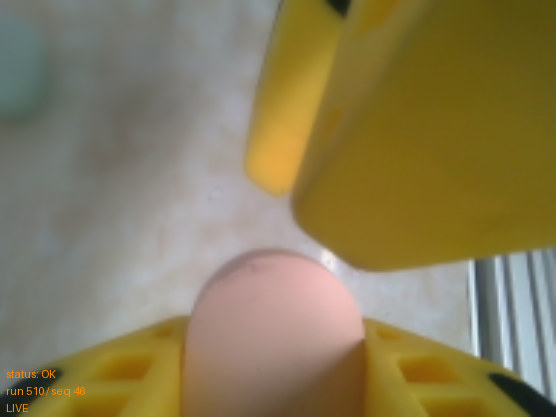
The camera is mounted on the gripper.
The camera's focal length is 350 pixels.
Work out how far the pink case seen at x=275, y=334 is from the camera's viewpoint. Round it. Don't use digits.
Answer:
seven centimetres
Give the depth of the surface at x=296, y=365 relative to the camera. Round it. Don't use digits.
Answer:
seven centimetres
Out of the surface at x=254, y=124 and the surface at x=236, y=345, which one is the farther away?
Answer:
the surface at x=254, y=124
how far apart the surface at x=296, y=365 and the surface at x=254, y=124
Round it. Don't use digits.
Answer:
seven centimetres
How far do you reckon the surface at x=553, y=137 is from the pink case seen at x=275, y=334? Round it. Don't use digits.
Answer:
six centimetres
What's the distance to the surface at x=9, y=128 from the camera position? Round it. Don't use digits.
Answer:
twenty-one centimetres
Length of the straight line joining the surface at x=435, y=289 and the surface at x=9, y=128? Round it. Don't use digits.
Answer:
thirty-one centimetres
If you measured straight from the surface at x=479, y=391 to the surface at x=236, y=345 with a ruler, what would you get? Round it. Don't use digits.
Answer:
four centimetres
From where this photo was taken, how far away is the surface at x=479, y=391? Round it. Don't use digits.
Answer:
six centimetres
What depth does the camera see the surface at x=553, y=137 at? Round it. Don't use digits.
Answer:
three centimetres
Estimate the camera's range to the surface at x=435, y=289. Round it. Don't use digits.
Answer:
twenty-seven centimetres
